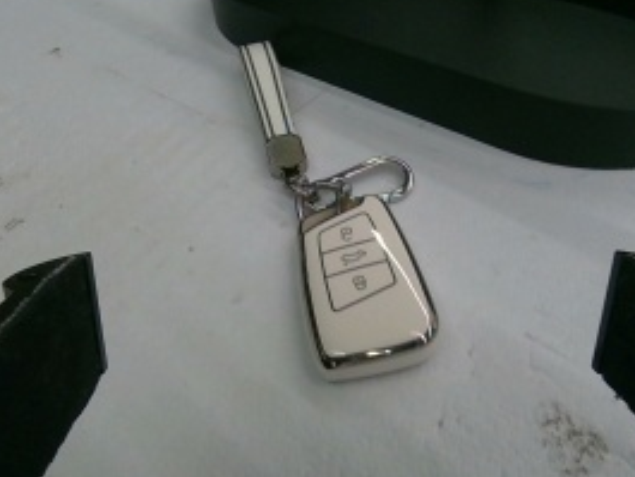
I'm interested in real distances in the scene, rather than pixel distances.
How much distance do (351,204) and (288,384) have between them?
2.75 inches

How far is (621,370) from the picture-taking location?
0.295 ft

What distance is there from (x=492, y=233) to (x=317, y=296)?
7.5 cm

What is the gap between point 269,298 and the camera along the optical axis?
0.609 ft

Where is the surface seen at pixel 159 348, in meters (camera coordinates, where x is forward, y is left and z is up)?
(0.175, 0.054, -0.038)

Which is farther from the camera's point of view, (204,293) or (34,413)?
(204,293)

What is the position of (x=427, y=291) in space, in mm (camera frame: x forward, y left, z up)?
(167, -35, -17)

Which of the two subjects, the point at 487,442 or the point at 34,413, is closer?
the point at 34,413

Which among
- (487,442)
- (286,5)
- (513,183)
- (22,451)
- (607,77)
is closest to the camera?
(22,451)

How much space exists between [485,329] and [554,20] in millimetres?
203

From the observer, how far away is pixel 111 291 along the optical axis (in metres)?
0.191

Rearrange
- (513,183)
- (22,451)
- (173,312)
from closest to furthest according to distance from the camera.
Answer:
(22,451) → (173,312) → (513,183)

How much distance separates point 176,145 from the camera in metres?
0.244

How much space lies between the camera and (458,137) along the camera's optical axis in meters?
0.236

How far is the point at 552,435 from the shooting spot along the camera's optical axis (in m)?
0.151

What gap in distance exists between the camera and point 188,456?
0.151 meters

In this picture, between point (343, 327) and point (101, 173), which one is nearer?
point (343, 327)

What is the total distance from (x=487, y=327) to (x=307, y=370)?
0.061 m

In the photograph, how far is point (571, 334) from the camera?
171mm

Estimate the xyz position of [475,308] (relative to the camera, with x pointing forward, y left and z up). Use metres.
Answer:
(0.179, -0.053, -0.024)

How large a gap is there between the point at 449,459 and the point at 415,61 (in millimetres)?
159

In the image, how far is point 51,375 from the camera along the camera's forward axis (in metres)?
0.074

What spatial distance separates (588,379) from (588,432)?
0.017 meters
